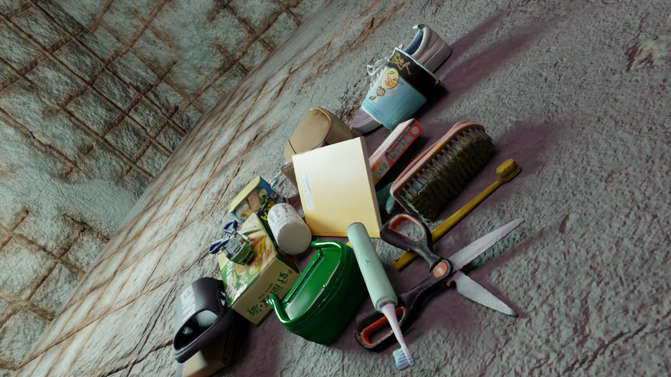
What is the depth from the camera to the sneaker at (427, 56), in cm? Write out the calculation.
Edge pixels: (352, 127), (442, 38)
True size across the line of sight ≈ 24.6 cm
Size in the image = √((442 − 352)² + (127 − 38)²) = 127 px
Focal length ≈ 480 px
Depth = focal length × true size ÷ size in the image = 480 × 24.6 ÷ 127 = 93.0 cm
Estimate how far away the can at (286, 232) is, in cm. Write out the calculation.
Edge pixels: (277, 203), (301, 253)
True size across the line of sight ≈ 9.7 cm
Size in the image = √((301 − 277)² + (253 − 203)²) = 55 px
Depth = focal length × true size ÷ size in the image = 480 × 9.7 ÷ 55 = 84.7 cm
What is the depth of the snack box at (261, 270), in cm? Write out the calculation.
Edge pixels: (252, 213), (257, 325)
True size across the line of sight ≈ 19.9 cm
Size in the image = √((257 − 252)² + (325 − 213)²) = 112 px
Depth = focal length × true size ÷ size in the image = 480 × 19.9 ÷ 112 = 85.3 cm
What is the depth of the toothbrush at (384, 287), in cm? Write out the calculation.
Edge pixels: (354, 222), (409, 366)
True size across the line of sight ≈ 17.2 cm
Size in the image = √((409 − 354)² + (366 − 222)²) = 154 px
Depth = focal length × true size ÷ size in the image = 480 × 17.2 ÷ 154 = 53.6 cm
